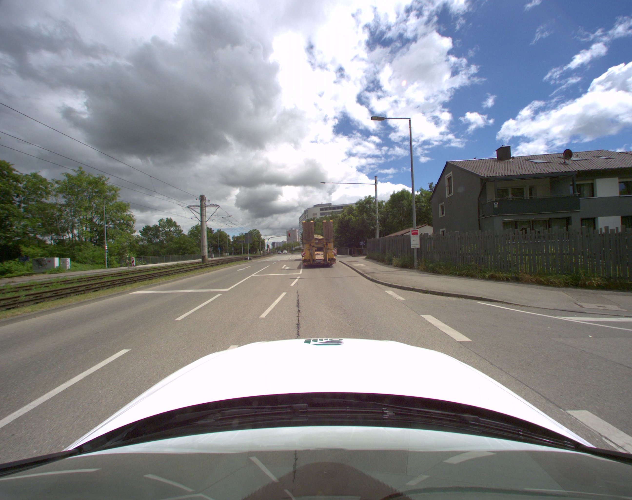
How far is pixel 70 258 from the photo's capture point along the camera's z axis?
27.6 m

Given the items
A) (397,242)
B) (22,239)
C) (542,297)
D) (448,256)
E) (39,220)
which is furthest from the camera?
(22,239)

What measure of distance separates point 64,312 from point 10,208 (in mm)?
37767

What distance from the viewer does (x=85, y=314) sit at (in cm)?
591

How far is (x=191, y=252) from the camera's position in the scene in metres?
56.5

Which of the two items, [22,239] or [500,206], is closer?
[500,206]

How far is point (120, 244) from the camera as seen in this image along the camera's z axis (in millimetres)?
29333

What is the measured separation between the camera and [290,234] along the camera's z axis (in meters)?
70.9

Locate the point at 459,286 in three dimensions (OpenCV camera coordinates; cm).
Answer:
(473, 128, 806)

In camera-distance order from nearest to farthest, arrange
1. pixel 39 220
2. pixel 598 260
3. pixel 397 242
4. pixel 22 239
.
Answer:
pixel 598 260 → pixel 397 242 → pixel 39 220 → pixel 22 239

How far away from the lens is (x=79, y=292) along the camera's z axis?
954cm

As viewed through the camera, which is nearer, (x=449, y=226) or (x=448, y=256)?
(x=448, y=256)

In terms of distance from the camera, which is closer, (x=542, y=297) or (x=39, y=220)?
(x=542, y=297)

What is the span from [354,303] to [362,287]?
2.45m

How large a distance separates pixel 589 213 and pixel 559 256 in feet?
44.8

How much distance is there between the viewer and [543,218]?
16.0 meters

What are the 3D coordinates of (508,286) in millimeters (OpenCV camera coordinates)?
(6212, 1252, 7804)

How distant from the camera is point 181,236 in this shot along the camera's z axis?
186 ft

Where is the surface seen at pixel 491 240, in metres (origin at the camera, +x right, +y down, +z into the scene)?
(6.92, -0.34, 9.58)

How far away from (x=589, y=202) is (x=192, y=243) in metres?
65.2

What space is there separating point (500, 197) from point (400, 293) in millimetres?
15888

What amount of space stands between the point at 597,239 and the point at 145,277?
2221cm

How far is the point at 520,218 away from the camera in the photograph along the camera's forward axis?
16014 mm
